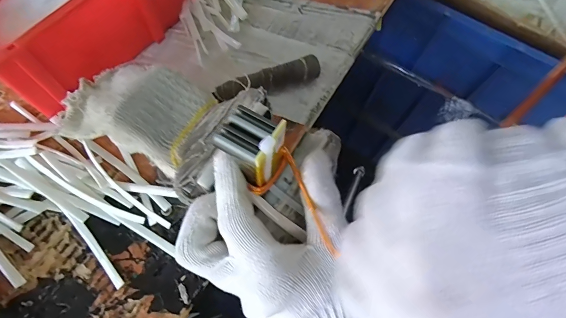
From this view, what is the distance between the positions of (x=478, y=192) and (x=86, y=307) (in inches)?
14.08

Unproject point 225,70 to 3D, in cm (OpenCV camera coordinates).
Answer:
(-7.4, -11.4, 43.5)

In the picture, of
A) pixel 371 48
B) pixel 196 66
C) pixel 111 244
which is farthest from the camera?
pixel 371 48

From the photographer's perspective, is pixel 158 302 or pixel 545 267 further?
pixel 158 302

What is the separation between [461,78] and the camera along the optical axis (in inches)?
28.56

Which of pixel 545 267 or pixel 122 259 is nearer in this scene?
pixel 545 267

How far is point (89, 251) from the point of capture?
13.65 inches

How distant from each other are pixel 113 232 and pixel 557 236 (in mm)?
363

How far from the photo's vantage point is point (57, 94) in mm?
357

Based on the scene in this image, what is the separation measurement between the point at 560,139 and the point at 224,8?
449mm

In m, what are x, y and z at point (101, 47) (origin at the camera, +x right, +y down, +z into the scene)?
(-0.204, -0.125, 0.379)

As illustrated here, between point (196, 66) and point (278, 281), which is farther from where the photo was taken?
point (196, 66)

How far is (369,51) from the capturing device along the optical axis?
0.797 metres

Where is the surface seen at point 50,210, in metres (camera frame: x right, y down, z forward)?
(-0.246, 0.055, 0.358)

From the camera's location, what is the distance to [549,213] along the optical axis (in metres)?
0.111

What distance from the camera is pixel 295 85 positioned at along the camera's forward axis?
1.390 ft

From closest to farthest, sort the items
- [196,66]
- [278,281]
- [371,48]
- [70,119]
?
[278,281] → [70,119] → [196,66] → [371,48]

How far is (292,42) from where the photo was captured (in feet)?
1.514

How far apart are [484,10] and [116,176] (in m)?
0.687

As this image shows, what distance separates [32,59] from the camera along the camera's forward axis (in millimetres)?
314

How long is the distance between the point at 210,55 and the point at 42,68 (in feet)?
0.612

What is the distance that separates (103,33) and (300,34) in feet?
0.808

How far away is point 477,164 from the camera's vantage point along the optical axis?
11.7 cm
